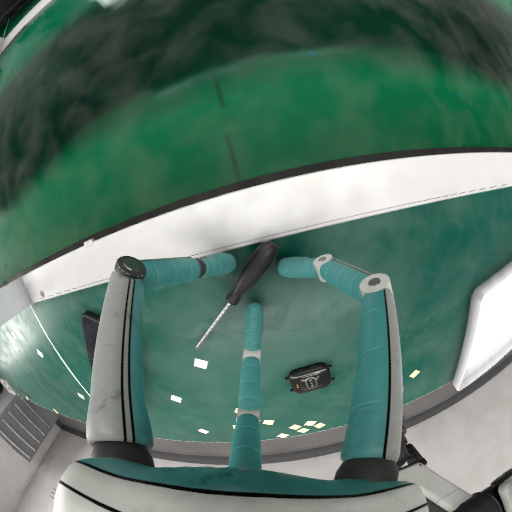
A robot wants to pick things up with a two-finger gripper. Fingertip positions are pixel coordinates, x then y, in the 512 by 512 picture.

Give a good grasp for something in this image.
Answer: [[219, 266], [266, 295]]

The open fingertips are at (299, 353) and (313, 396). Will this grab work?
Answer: Yes

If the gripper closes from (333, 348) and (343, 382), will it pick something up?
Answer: No

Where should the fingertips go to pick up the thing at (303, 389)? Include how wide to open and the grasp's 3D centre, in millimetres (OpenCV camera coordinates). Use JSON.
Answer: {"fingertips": [[302, 359], [315, 391]], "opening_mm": 60, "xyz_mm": [57, 129, 214]}

